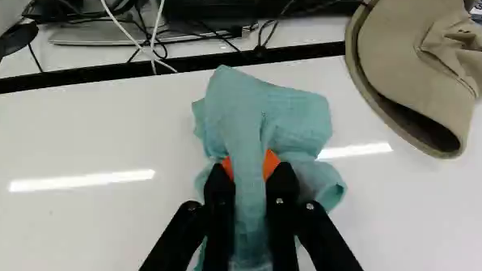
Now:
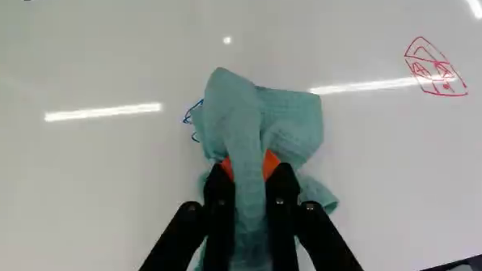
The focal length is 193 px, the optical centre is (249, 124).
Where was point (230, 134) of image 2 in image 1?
moved
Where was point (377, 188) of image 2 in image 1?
out of view
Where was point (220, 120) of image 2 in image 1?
moved
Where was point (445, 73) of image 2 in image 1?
out of view
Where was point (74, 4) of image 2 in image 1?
out of view
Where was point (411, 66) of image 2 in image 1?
out of view
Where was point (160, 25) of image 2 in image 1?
out of view
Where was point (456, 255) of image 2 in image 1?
out of view
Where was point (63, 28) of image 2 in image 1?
out of view
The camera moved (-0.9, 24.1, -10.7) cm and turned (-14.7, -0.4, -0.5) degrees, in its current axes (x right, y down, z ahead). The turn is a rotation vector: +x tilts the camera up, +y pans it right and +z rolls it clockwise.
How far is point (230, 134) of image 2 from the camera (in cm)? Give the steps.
In image 1: it moved, so can't triangulate
Estimated depth ≈ 13.9 cm
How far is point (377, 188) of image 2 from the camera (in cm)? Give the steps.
In image 1: out of view, so can't triangulate
Estimated depth ≈ 22.5 cm
